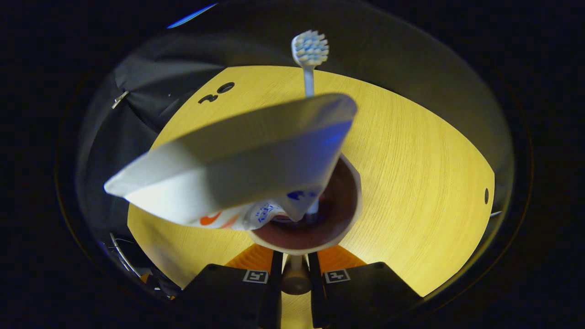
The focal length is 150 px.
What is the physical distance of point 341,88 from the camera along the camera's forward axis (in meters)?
0.260

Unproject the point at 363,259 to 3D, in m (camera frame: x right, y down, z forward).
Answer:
(0.103, 0.152, 0.157)

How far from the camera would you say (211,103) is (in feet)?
0.982

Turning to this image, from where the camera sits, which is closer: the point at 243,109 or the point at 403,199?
the point at 403,199

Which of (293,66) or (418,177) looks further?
(293,66)

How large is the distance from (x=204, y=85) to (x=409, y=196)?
0.624 meters

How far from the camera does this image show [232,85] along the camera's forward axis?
0.314 meters

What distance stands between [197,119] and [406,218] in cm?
48.7

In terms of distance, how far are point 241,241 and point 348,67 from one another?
1.424ft

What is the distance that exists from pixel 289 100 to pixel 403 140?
0.237 m

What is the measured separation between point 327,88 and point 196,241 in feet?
1.405

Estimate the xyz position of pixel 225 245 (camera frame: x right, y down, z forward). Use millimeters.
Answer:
(-109, 141, 187)

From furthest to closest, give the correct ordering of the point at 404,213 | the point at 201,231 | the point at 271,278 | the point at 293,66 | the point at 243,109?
the point at 293,66 → the point at 243,109 → the point at 201,231 → the point at 404,213 → the point at 271,278

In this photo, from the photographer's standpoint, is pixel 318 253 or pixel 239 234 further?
pixel 239 234

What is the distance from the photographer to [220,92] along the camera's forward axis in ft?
1.019

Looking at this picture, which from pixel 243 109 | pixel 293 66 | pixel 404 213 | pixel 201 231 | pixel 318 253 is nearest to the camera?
pixel 318 253

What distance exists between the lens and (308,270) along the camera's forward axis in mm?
78

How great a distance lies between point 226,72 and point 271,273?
56.9 centimetres

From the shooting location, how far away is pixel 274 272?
7.0 cm

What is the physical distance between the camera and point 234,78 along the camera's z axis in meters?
0.325

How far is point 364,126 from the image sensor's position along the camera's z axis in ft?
0.734

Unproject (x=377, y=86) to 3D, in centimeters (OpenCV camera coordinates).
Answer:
(20.3, -22.4, 25.4)

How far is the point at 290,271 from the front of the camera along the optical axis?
0.075 m
